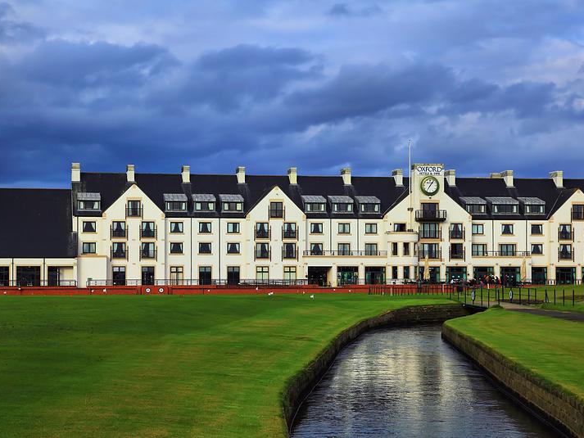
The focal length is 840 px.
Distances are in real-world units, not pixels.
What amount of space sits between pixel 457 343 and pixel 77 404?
30.9 m

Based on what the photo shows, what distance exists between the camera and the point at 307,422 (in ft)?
85.7

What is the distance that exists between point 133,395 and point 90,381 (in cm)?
199

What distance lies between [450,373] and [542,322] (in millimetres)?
15318

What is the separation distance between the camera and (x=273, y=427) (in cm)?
1974

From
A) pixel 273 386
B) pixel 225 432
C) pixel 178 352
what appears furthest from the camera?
pixel 178 352

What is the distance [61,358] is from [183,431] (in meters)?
9.89

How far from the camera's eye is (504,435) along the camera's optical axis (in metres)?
24.7

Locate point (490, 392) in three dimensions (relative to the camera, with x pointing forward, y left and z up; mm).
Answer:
(31843, -7569, -6632)

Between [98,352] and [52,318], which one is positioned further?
[52,318]

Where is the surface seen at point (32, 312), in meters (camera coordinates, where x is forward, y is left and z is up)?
(42.21, 13.10, -4.71)

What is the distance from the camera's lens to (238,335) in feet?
125

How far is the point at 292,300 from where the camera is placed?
72.3 meters

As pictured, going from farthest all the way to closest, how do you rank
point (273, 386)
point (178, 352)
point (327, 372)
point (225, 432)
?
point (327, 372) → point (178, 352) → point (273, 386) → point (225, 432)

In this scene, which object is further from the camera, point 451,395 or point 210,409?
point 451,395

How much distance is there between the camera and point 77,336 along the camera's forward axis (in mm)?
32898

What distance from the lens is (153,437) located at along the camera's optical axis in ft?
57.3

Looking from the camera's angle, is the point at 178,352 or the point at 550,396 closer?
the point at 550,396

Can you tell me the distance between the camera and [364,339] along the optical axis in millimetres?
52597

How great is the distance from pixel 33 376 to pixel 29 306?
78.4ft

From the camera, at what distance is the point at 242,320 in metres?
46.6

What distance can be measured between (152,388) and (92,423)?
4.47 meters

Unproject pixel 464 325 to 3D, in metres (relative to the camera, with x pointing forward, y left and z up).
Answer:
(52.15, -10.81, -6.66)
